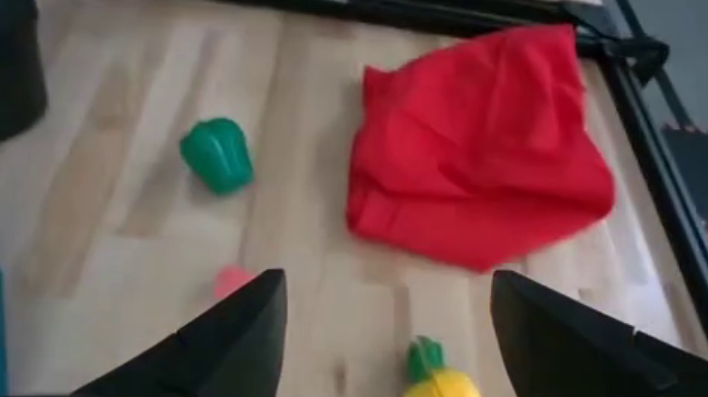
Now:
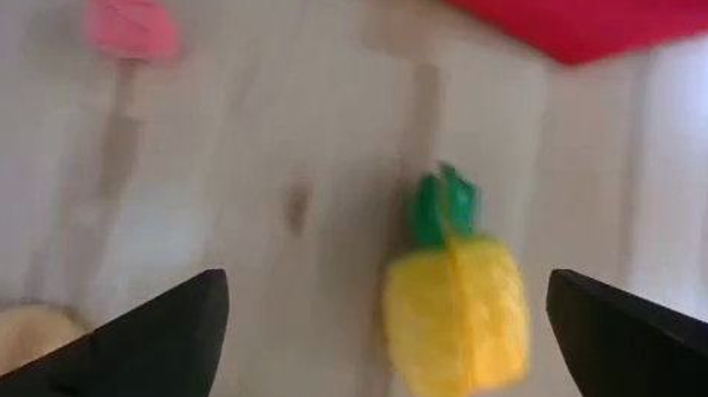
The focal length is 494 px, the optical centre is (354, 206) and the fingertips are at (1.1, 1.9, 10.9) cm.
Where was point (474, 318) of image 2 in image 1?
out of view
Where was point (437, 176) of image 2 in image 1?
[417, 342]
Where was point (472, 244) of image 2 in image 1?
[443, 372]
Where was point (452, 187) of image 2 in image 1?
[427, 346]
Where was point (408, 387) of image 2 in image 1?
out of view
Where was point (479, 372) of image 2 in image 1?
out of view
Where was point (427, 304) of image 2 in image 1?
out of view
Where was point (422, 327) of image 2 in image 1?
out of view
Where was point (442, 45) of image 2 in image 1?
[406, 274]
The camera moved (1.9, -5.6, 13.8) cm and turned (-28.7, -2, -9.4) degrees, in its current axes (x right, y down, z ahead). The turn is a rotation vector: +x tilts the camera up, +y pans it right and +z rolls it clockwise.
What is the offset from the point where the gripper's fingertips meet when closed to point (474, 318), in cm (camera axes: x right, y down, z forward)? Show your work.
Match in image 1: out of view, so can't triangulate
Estimated depth ≈ 15.1 cm
Right of the camera = (x - centre x) * depth / focal length = (474 - 354) * 15.1 / 494 = 3.7 cm
Down from the camera = (y - centre y) * depth / focal length = (318 - 206) * 15.1 / 494 = 3.4 cm
From the fingertips = (right, down, depth) - fingertips = (3.7, 3.4, 15.1) - (1.1, 1.9, 10.9) = (2.6, 1.5, 4.2) cm
Between the fingers? no
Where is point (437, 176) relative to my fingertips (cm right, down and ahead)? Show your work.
Match in image 1: (417, 342)
Lens distortion: small
Corrected for the turn = (417, 342) rotated by (28.7, 2, 9.4) degrees = (432, 100)
Disparity in y = 100 - 176 = -76 px
Pixels from centre = 100 - 206 = -106 px
Depth = (focal length * move down - pixels from centre * move ahead) / disparity = (494 * (-5.6) - (-106) * 13.8) / (-76) = (-2766.4 - (-1462.8)) / (-76) = -1303.6 / (-76) = 17.2 cm
Right of the camera = (x - centre x) * depth / focal length = (437 - 354) * 17.2 / 494 = 2.9 cm
Down from the camera = (y - centre y) * depth / focal length = (176 - 206) * 17.2 / 494 = -1.0 cm
From the fingertips = (right, down, depth) - fingertips = (2.9, -1.0, 17.2) - (1.1, 1.9, 10.9) = (1.8, -2.9, 6.3) cm
Between the fingers? no
